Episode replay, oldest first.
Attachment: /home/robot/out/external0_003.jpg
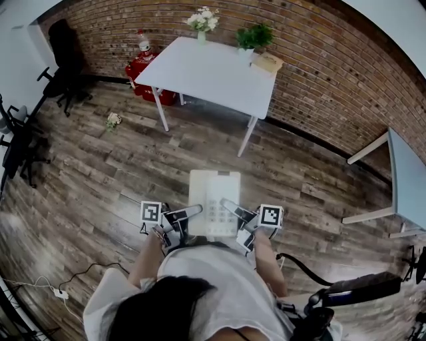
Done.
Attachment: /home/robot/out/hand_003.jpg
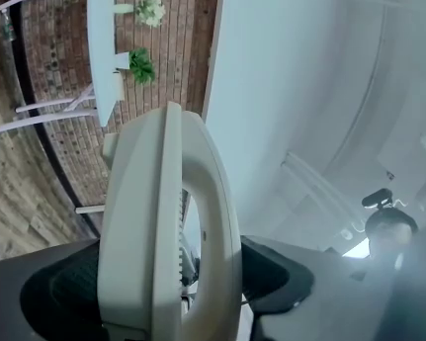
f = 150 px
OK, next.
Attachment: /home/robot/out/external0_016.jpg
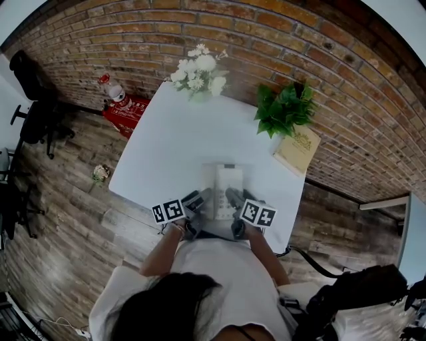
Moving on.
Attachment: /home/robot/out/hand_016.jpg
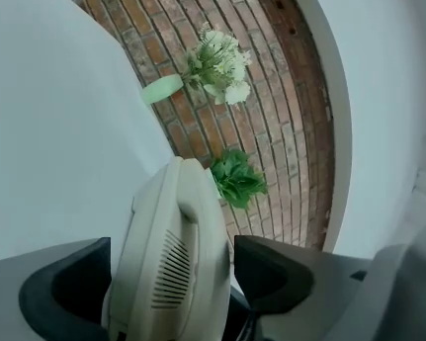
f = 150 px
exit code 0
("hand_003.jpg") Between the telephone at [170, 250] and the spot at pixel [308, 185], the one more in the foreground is the telephone at [170, 250].
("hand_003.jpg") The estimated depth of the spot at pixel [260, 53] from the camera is 102.8 cm.
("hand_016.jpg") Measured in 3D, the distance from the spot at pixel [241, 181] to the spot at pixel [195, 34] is 52.2 cm.
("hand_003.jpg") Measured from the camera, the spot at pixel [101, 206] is 141.4 cm away.
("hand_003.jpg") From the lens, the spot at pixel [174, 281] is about 6.4 cm away.
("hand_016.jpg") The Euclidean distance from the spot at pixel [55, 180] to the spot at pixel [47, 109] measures 6.1 cm.
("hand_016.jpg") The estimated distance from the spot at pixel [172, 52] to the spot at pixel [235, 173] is 45.3 cm.
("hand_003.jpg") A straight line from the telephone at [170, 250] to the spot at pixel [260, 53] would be 142.5 cm long.
